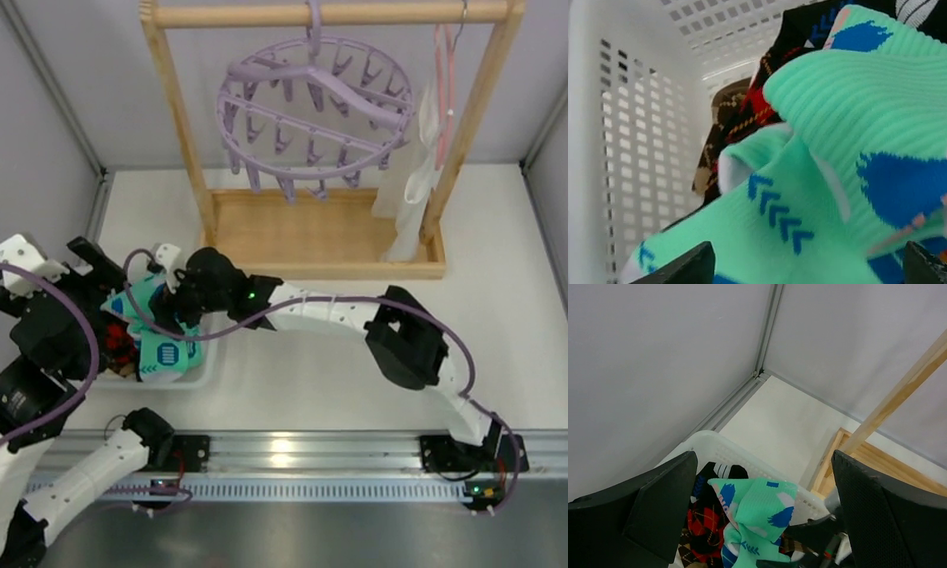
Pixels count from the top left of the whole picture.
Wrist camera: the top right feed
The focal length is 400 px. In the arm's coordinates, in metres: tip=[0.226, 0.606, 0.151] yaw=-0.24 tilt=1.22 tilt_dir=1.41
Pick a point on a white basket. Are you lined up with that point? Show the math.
White basket: pixel (645, 101)
Spot straight below the gripper: (830, 270)
Error right in the image ≈ -0.143 m
Error up in the image ≈ 0.133 m
Image right, in the arm's axes = (cos(yaw), sin(yaw)) = (cos(-0.24), sin(-0.24)) = (0.971, -0.238)
Image up, in the arm's axes = (-sin(yaw), cos(yaw)) = (0.238, 0.971)
Move = error right × image right + error up × image up = -0.143 × (0.971, -0.238) + 0.133 × (0.238, 0.971) = (-0.107, 0.163) m
New position = tip + move = (0.226, 0.606) + (-0.107, 0.163) = (0.119, 0.769) m
Distance to move = √((-0.107)² + 0.163²) = 0.195 m
Lined up (within 0.02 m)? 0.195 ≥ 0.02, so no
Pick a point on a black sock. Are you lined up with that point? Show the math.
Black sock: pixel (930, 9)
Spot straight below the gripper: (830, 270)
Error right in the image ≈ 0.062 m
Error up in the image ≈ 0.158 m
Image right, in the arm's axes = (cos(yaw), sin(yaw)) = (cos(-0.24), sin(-0.24)) = (0.971, -0.238)
Image up, in the arm's axes = (-sin(yaw), cos(yaw)) = (0.238, 0.971)
Move = error right × image right + error up × image up = 0.062 × (0.971, -0.238) + 0.158 × (0.238, 0.971) = (0.098, 0.139) m
New position = tip + move = (0.226, 0.606) + (0.098, 0.139) = (0.324, 0.745) m
Distance to move = √(0.098² + 0.139²) = 0.170 m
Lined up (within 0.02 m)? 0.170 ≥ 0.02, so no
